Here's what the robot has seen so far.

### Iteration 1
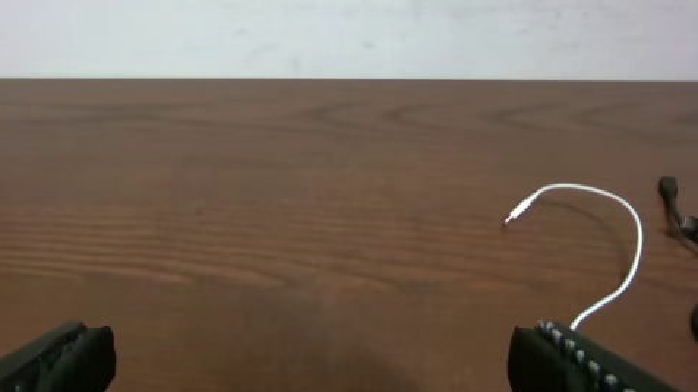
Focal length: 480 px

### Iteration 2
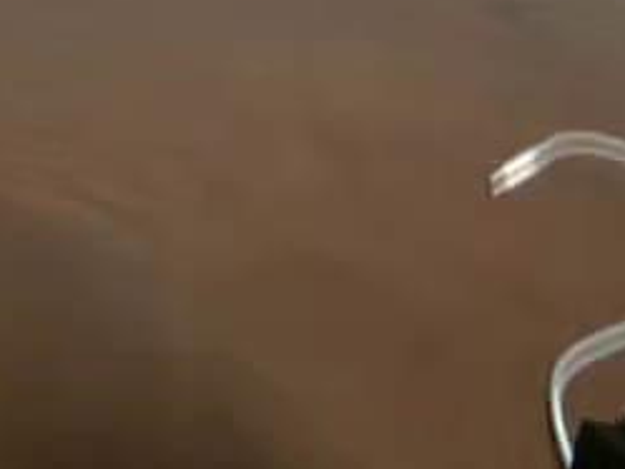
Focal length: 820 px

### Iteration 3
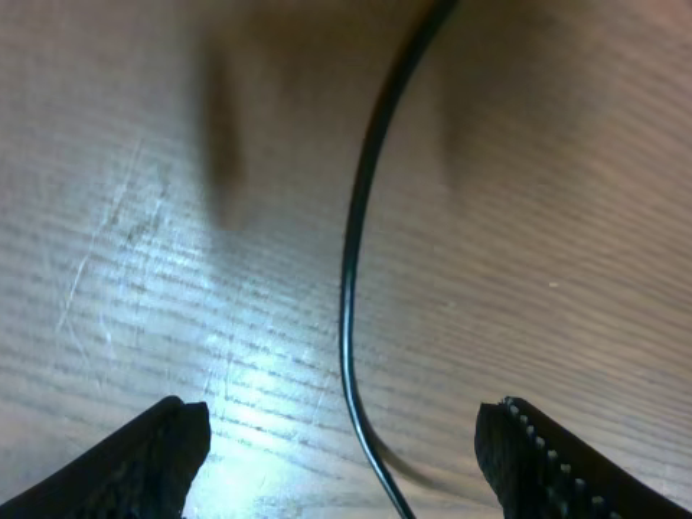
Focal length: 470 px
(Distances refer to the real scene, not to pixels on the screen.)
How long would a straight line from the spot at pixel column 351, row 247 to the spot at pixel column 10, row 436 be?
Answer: 0.126 metres.
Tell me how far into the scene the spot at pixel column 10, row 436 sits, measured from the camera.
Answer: 0.150 metres.
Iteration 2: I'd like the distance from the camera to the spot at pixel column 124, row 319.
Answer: 0.282 metres.
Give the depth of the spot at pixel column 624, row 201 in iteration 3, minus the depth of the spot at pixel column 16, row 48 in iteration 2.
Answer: -0.219 metres.
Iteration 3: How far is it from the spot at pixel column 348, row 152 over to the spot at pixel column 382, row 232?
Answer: 0.027 metres.
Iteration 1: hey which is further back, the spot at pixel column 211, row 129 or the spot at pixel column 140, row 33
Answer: The spot at pixel column 140, row 33.
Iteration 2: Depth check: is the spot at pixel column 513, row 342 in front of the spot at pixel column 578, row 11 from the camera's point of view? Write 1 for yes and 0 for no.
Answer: 1
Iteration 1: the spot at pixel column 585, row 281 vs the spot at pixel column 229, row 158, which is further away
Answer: The spot at pixel column 229, row 158.
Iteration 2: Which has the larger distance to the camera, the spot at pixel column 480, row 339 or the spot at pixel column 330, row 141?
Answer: The spot at pixel column 330, row 141.
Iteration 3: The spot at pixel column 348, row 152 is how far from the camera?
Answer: 0.135 metres.
